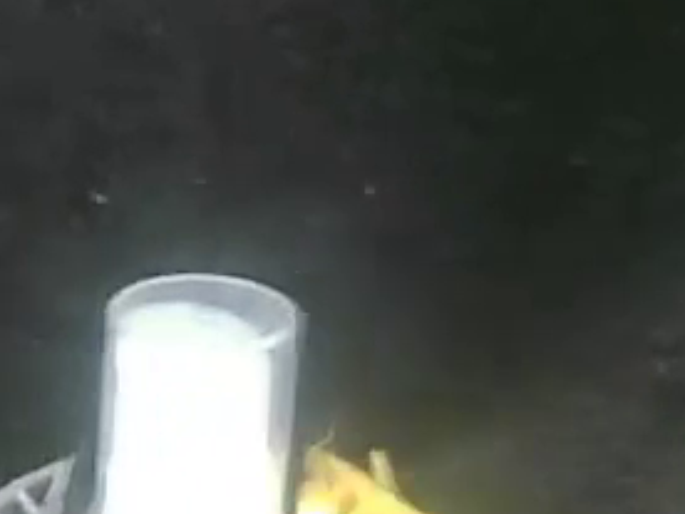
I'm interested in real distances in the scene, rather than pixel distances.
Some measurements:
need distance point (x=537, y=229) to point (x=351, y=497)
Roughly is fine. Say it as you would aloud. Three centimetres.
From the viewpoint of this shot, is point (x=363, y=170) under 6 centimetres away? No.
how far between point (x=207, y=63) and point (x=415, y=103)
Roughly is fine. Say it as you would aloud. Two centimetres.
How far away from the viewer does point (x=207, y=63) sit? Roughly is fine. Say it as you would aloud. Eleven centimetres.
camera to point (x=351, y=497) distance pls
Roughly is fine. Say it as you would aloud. Twelve centimetres.
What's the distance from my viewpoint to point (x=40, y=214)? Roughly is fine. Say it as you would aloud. Eleven centimetres.
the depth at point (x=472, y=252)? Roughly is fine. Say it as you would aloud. Twelve centimetres.
